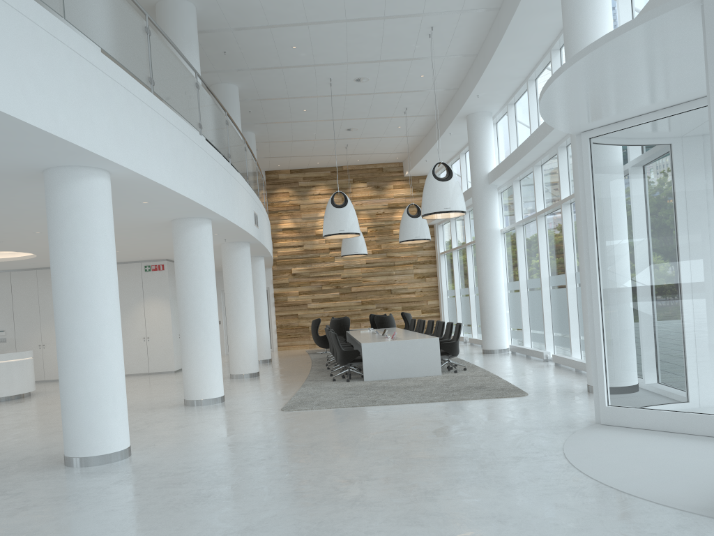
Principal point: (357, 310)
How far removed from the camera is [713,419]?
5.72 meters

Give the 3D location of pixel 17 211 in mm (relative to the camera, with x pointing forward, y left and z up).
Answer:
(8622, 4730, 1380)

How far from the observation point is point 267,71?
1350 centimetres

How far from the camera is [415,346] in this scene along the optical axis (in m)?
11.9

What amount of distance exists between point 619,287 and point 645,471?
7.27 feet

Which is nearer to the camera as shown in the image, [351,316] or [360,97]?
[360,97]

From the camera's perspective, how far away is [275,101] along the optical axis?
1547cm

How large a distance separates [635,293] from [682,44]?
8.57 feet

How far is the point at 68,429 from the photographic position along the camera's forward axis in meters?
6.41

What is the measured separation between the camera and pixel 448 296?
74.6ft

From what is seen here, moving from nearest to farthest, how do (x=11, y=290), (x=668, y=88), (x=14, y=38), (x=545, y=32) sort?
(x=14, y=38) < (x=668, y=88) < (x=545, y=32) < (x=11, y=290)

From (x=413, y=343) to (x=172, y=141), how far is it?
5.89 m

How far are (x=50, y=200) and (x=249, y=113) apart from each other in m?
10.6

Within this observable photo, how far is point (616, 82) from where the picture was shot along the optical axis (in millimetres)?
5050

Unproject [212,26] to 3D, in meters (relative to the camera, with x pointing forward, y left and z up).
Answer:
(11.21, 2.62, 5.16)

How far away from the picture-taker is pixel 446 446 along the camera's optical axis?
615 cm

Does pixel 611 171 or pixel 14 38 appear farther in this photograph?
pixel 611 171

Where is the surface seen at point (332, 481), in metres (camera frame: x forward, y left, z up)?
(5.18, 0.20, -1.43)

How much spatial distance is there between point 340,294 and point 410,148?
584cm

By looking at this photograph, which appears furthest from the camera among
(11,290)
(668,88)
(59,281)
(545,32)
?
(11,290)

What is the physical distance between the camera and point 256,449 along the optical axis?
6.60 meters

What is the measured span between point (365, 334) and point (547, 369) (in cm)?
493

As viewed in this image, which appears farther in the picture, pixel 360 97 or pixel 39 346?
pixel 39 346
